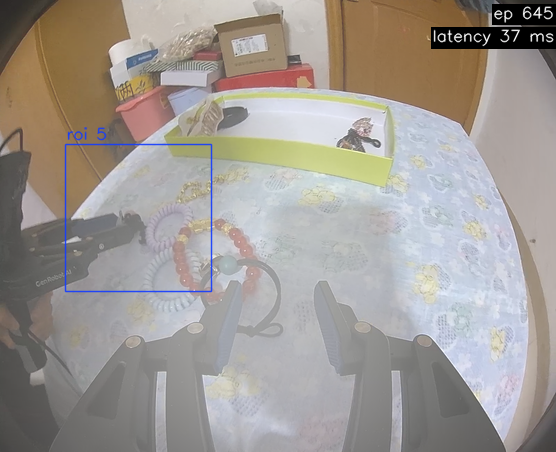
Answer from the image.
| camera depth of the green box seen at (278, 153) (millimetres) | 200 |
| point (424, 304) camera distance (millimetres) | 114 |
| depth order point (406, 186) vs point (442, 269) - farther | point (406, 186) |
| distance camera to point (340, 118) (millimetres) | 271 |
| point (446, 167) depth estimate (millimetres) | 194 |
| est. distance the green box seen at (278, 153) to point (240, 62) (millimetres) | 739 |
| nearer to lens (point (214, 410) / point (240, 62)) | point (214, 410) |
